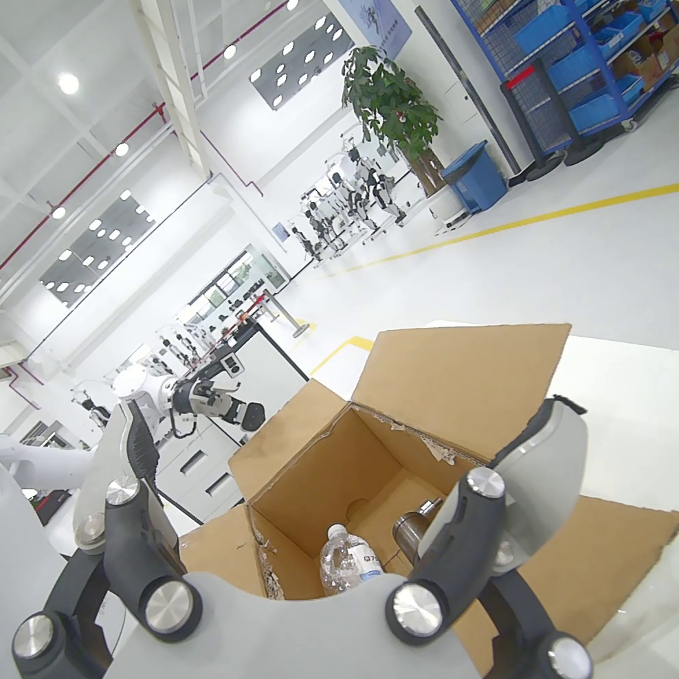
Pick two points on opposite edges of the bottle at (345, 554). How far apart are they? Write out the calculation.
Actual span ≈ 7.4 cm
Endpoints: (320, 567), (368, 544)
Span in the image = sqrt((368 - 320)^2 + (567 - 544)^2) = 53 px
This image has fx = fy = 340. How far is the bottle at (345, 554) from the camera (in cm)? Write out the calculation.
Distance = focal length * actual span / span in the image = 340 * 7.4 / 53 = 47.5 cm
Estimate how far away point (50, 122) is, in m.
4.013
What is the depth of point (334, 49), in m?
5.564
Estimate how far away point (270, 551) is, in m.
0.423
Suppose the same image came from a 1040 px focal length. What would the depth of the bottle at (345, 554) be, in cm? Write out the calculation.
Distance = focal length * actual span / span in the image = 1040 * 7.4 / 53 = 145.2 cm
